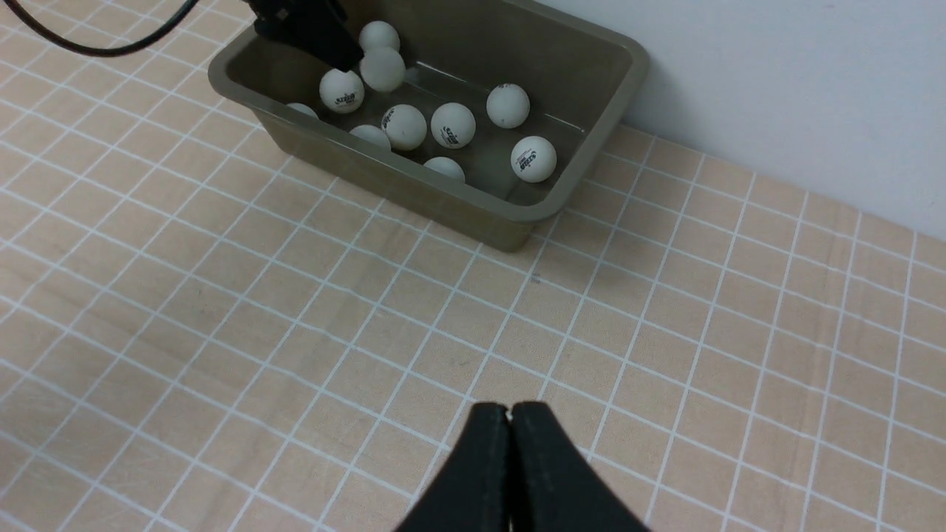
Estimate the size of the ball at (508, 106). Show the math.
Physical size: about 3.9 cm
Edges: (508, 83), (508, 128)
Apparent size = 128 - 83 = 45 px
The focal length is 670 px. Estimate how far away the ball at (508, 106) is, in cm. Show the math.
Depth = focal length * physical size / apparent size = 670 * 3.9 / 45 = 58.1 cm
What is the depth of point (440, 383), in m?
0.49
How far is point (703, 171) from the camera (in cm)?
61.5
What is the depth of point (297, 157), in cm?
59.7
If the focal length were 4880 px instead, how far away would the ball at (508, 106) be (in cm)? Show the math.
Depth = focal length * physical size / apparent size = 4880 * 3.9 / 45 = 422.9 cm
